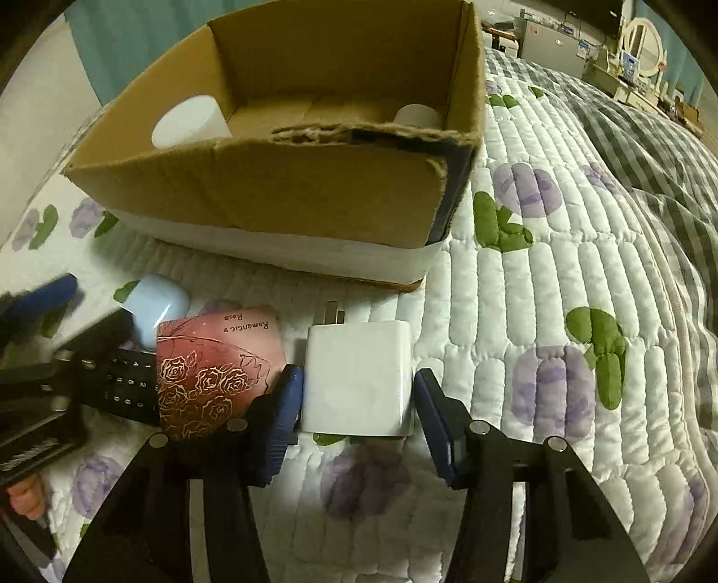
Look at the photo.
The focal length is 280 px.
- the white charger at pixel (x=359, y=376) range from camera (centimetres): 10.5
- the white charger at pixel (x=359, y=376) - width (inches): 1.7
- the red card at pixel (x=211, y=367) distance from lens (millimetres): 116
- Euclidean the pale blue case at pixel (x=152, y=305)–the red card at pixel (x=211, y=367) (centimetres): 6.4
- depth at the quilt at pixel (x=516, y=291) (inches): 4.8
